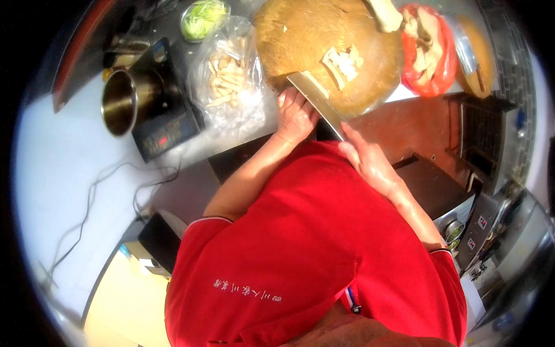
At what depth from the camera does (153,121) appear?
0.445 m

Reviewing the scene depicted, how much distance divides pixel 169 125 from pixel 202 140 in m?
0.131

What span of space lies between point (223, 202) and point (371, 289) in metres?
0.310

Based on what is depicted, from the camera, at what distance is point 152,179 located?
1.820 ft

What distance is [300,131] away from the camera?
0.395 metres

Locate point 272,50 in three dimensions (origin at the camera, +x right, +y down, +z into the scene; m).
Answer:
(-0.042, -0.303, 0.344)

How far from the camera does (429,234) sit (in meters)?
0.278

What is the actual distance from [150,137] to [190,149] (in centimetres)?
16.4

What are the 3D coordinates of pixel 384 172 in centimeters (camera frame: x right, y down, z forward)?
(17.7, -1.0, 30.2)

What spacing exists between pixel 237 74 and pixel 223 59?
66mm

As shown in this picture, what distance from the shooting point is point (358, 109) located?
39.8 centimetres

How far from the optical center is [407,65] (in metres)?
0.375

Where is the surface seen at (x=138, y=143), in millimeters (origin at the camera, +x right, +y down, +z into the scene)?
(-567, -130, 480)

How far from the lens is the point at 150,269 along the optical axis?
15.38 inches

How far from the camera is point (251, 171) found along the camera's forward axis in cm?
38.8

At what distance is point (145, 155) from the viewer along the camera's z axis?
510 millimetres

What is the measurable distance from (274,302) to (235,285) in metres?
0.050

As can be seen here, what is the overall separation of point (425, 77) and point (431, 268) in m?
0.551
